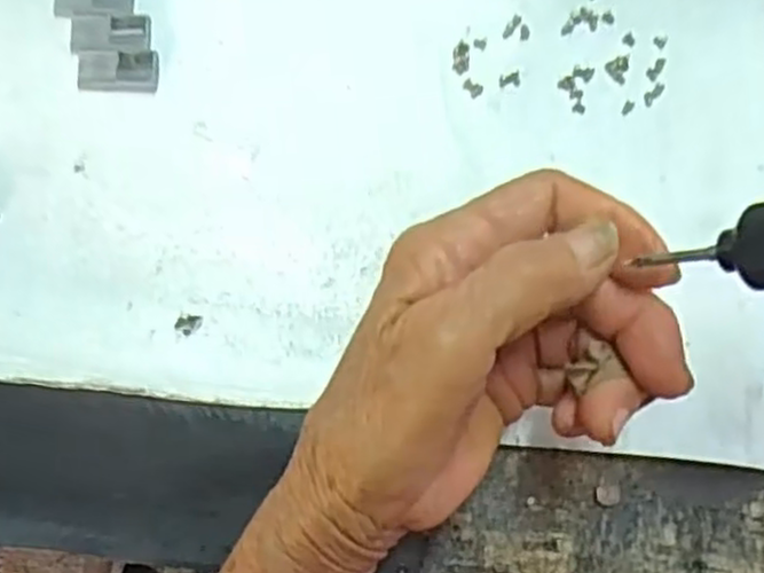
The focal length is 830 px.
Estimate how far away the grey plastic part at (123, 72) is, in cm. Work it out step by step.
Endpoints: (78, 72), (159, 72)
Real span ≈ 2.8 cm
Apparent span = 159 − 78 = 81 px
Distance = focal length × real span ÷ apparent span = 830 × 2.8 ÷ 81 = 28.7 cm
